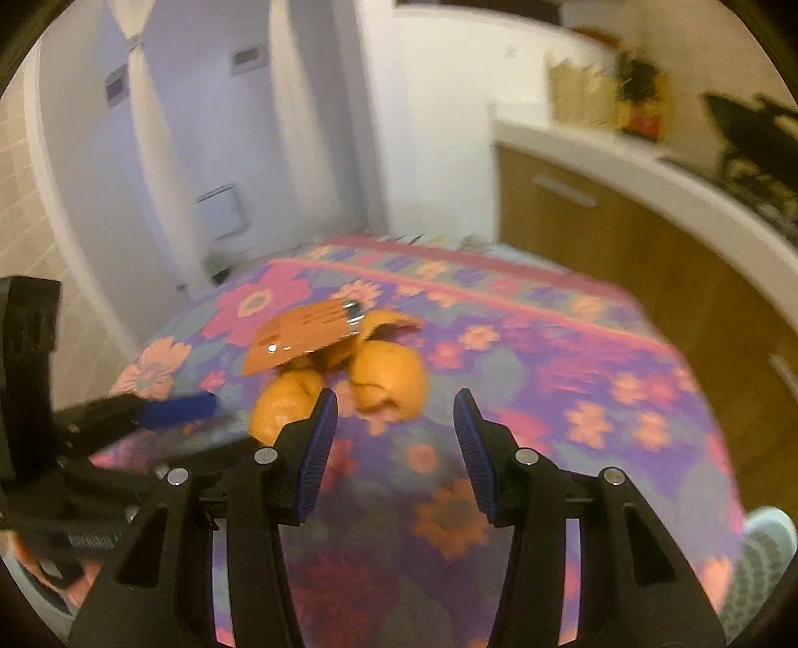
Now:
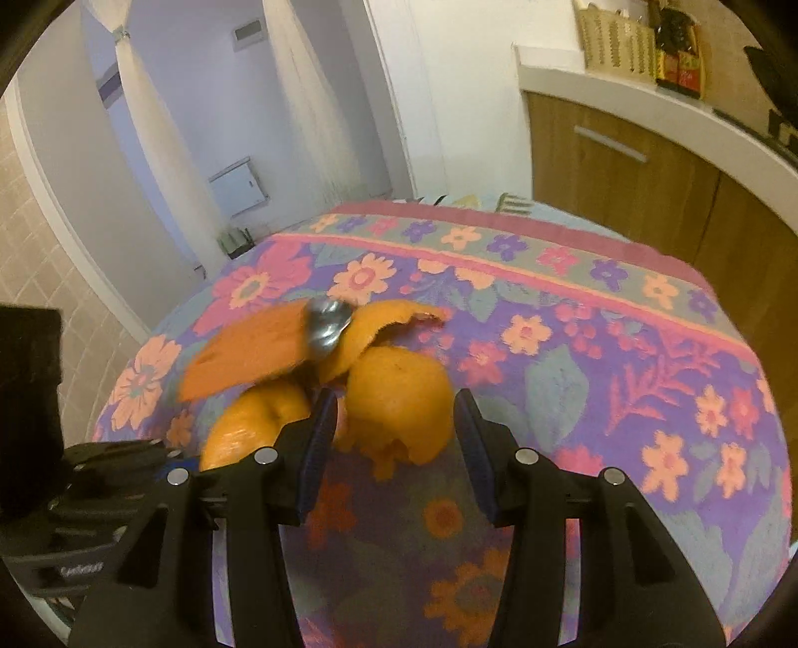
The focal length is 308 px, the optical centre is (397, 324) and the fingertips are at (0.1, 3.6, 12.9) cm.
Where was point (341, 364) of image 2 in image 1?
[342, 354]
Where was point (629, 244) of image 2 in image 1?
[564, 275]
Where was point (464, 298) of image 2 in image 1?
[433, 312]
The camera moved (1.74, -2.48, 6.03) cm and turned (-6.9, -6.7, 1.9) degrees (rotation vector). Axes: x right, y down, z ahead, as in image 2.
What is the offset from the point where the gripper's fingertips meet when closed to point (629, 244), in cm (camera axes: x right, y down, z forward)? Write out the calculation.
Same point in image 1: (564, 275)
Lens distortion: too large to triangulate
Depth by eye ≈ 17.7 cm
Right of the camera ≈ 17.3 cm
Down from the camera ≈ -6.0 cm
From the fingertips = (right, down, depth) − fingertips = (17.3, -6.0, 17.7) − (0.1, 3.6, 12.9) = (17.2, -9.6, 4.8) cm
If I closed now, would that point be between the fingertips? no
